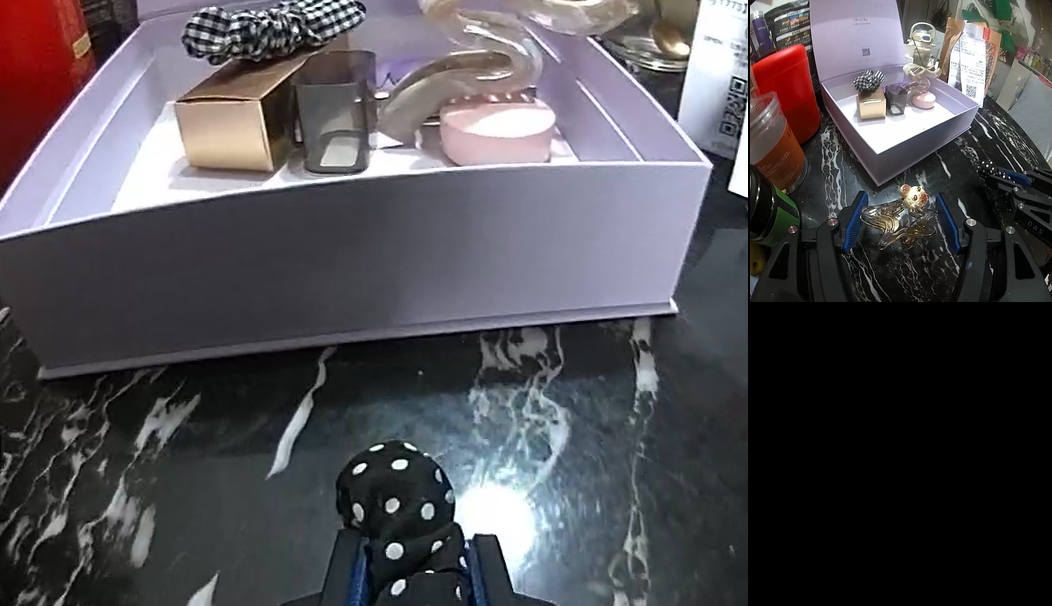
distance from camera to the checked scrunchie at <270, 27>:
26 cm
distance from camera to the smoky grey square clip at <335, 127>:
25 cm
distance from camera to pixel <716, 73>:
24 cm
distance from camera to the gold carton at <235, 118>:
25 cm
distance from camera to the lavender gift box at <331, 294>:
18 cm
distance from camera to the pink round case at <497, 133>:
24 cm
pixel <75, 254> depth value:
16 cm
